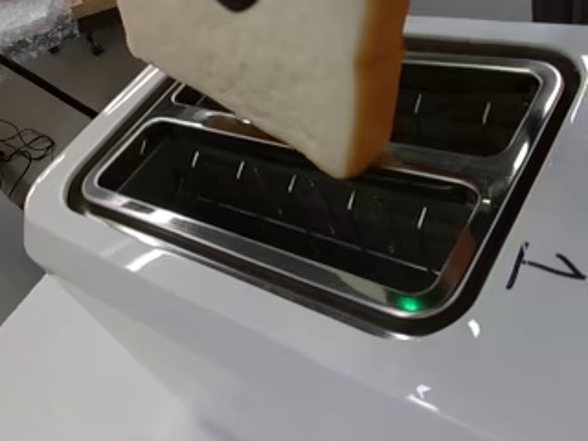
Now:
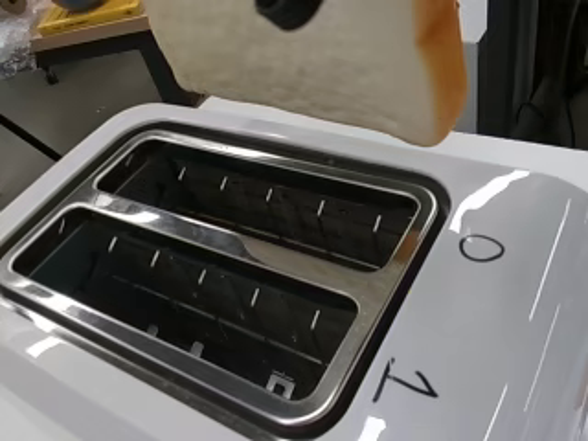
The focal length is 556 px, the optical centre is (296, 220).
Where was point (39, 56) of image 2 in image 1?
[81, 22]
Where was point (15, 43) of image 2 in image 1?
[57, 11]
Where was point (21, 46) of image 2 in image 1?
[62, 14]
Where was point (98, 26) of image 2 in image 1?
out of view
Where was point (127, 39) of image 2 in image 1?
out of view
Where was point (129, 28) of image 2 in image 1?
out of view
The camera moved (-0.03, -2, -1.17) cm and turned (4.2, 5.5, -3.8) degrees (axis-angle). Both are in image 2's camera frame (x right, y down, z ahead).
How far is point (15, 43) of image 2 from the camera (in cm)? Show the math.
In image 1: (57, 11)
Lens distortion: small
Without the rotation = (57, 11) rotated by (-4.2, -5.5, 3.8) degrees = (12, 31)
Disparity in y = 31 - 43 = -12 px
Pixels from centre = 31 - 220 = -189 px
Depth = (focal length * move down - pixels from centre * move ahead) / disparity = (556 * (-2) - (-189) * (-1.17)) / (-12) = (-1112 - 221.13) / (-12) = -1333.13 / (-12) = 111.1 cm
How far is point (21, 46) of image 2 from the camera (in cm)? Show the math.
In image 1: (62, 14)
Lens distortion: small
Without the rotation = (62, 14) rotated by (-4.2, -5.5, 3.8) degrees = (17, 34)
Disparity in y = 34 - 46 = -12 px
Pixels from centre = 34 - 220 = -186 px
Depth = (focal length * move down - pixels from centre * move ahead) / disparity = (556 * (-2) - (-186) * (-1.17)) / (-12) = (-1112 - 217.62) / (-12) = -1329.62 / (-12) = 110.8 cm
